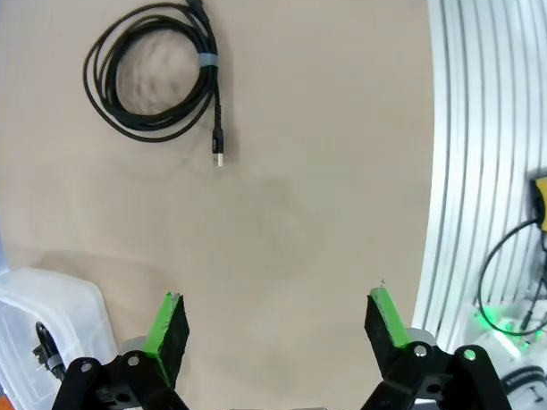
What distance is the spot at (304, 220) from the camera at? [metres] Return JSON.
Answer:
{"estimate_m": 0.317}
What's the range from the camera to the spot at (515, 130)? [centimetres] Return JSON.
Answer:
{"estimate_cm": 39.4}
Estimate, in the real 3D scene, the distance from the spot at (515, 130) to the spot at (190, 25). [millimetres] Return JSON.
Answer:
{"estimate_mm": 475}
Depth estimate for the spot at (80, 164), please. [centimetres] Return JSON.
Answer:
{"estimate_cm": 33.7}
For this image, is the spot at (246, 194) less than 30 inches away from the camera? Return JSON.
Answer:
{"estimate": true}
